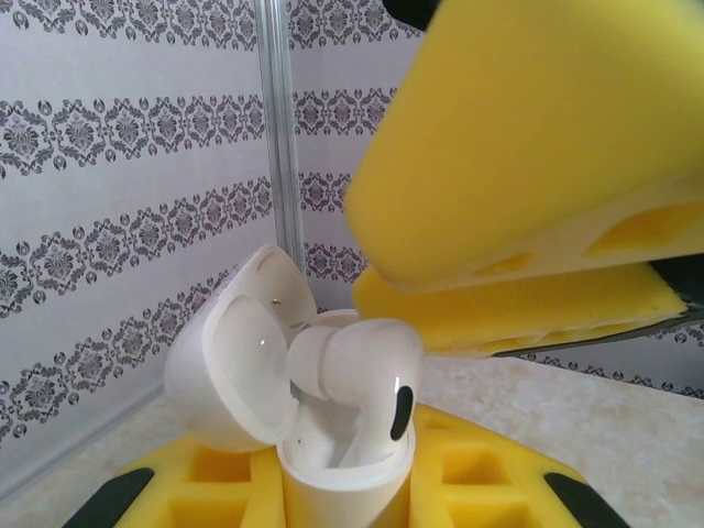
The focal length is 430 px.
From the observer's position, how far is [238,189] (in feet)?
2.315

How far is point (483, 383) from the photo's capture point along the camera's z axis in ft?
1.885

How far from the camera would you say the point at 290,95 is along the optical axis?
2.396 feet

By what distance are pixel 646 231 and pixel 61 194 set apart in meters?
0.546

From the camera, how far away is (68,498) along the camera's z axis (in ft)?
1.403

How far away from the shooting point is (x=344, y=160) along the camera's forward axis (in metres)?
0.726

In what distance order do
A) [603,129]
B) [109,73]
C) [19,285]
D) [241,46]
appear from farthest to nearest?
[241,46]
[109,73]
[19,285]
[603,129]

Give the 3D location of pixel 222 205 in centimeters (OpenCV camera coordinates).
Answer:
(-19.2, -9.8, 68.0)

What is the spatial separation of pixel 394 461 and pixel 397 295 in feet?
0.101

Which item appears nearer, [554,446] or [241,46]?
[554,446]

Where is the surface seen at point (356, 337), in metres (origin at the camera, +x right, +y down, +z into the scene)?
(0.002, 0.011, 0.067)

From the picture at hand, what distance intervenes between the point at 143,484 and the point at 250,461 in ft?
0.049

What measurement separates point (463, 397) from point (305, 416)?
0.526 m

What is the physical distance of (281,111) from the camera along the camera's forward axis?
0.733 metres

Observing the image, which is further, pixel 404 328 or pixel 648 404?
pixel 648 404

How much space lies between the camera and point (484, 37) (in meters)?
0.041

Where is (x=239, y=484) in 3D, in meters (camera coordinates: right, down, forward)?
(-0.015, 0.030, 0.059)

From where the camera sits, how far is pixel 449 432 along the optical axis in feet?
0.241

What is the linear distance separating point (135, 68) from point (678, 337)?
779 millimetres

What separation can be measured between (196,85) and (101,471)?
1.635 ft

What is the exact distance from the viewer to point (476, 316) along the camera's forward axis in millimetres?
82

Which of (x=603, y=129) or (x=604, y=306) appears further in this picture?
(x=604, y=306)

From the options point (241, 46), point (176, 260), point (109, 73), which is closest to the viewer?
point (109, 73)
